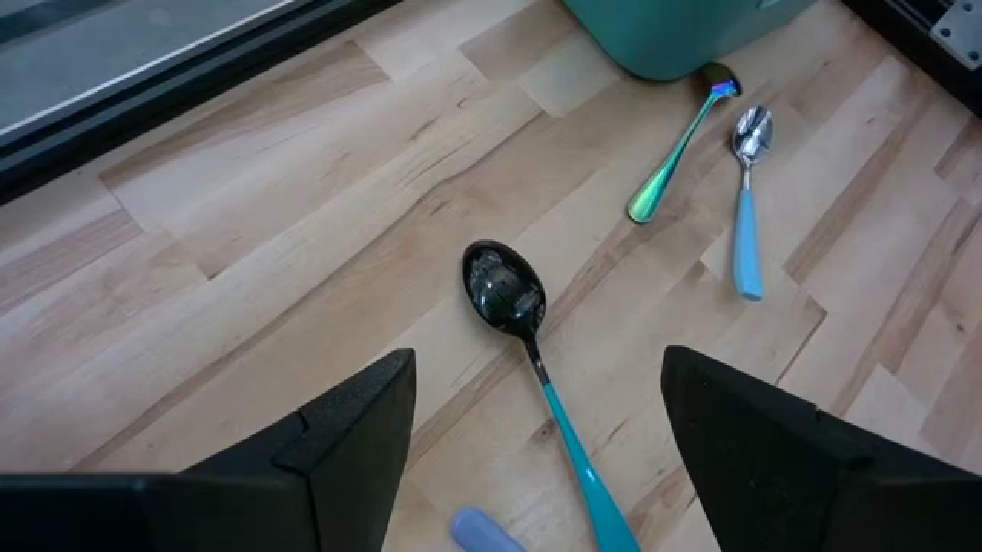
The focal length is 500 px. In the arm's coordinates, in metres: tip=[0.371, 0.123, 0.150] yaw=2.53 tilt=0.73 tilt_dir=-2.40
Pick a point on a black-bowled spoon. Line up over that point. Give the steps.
Black-bowled spoon: at (504, 287)
Going straight down, the gripper lands at: (455, 426)
Offset right in the image ≈ 0.023 m
Offset up in the image ≈ 0.074 m
Image right, in the arm's axes = (cos(yaw), sin(yaw)) = (cos(2.53), sin(2.53)) = (-0.819, 0.574)
Image up, in the arm's axes = (-sin(yaw), cos(yaw)) = (-0.574, -0.819)
Move = offset right * image right + offset up * image up = 0.023 * (-0.819, 0.574) + 0.074 * (-0.574, -0.819) = (-0.061, -0.047) m
Goal = tip + move = (0.371, 0.123) + (-0.061, -0.047) = (0.310, 0.076) m
Length of the move = sqrt((-0.061)^2 + (-0.047)^2) = 0.077 m
Lined up before the move (within 0.02 m)? 0.077 >= 0.02, so no
